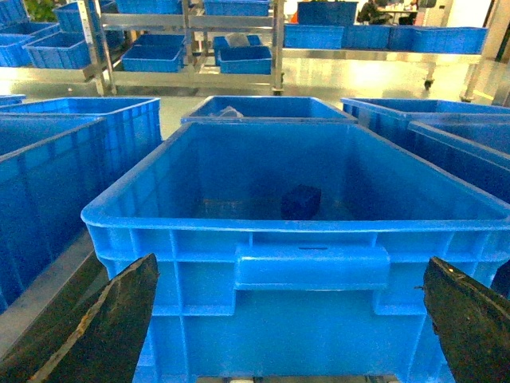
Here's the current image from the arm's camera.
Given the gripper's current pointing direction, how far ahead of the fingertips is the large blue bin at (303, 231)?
9.6 cm.
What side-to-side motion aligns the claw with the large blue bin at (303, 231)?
Right 1.9 cm.
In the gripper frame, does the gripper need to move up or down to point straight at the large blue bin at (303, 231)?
Down.
